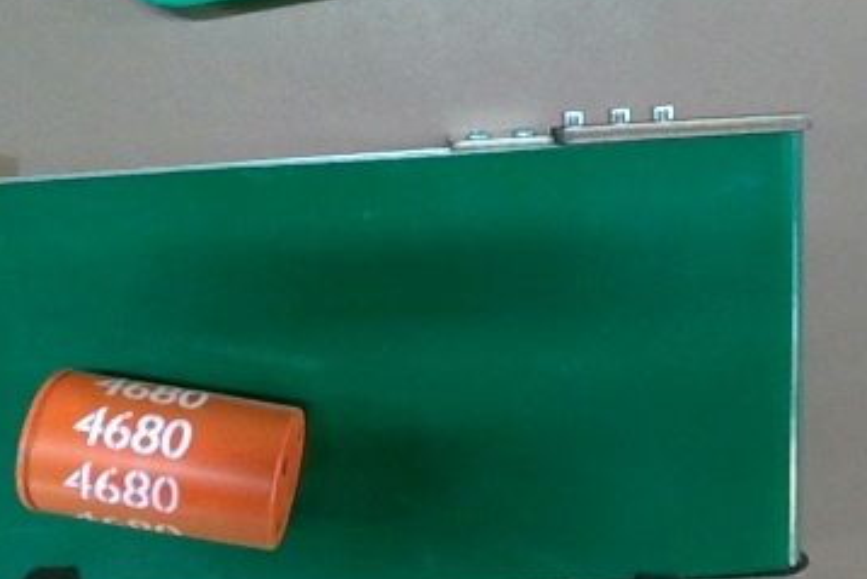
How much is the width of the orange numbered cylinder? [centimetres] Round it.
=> approx. 5 centimeters
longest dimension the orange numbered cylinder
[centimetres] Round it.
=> approx. 9 centimeters
